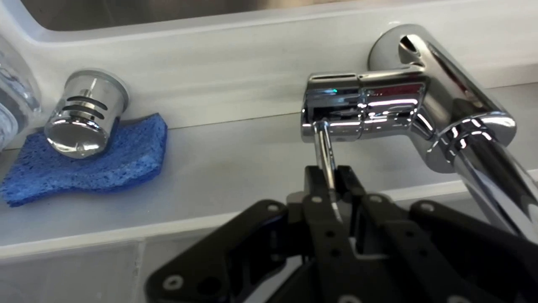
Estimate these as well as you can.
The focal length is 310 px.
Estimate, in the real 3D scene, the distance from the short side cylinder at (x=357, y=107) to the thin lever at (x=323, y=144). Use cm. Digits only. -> 3.6
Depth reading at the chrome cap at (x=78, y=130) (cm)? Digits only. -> 20.8
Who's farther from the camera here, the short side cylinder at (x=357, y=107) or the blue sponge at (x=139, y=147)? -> blue sponge
